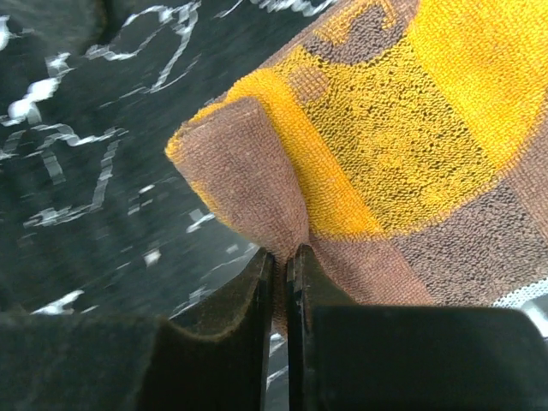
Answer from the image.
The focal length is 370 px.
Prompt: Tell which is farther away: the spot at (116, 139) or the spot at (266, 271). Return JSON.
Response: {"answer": "spot at (116, 139)"}

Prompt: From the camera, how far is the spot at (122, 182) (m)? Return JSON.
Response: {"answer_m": 0.188}

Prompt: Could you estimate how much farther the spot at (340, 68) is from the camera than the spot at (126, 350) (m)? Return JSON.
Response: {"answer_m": 0.097}

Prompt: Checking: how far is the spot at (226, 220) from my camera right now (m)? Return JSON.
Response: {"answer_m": 0.128}

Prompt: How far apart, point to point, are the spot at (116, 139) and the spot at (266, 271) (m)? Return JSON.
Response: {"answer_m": 0.113}

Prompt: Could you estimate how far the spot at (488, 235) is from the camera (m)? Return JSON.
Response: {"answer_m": 0.133}

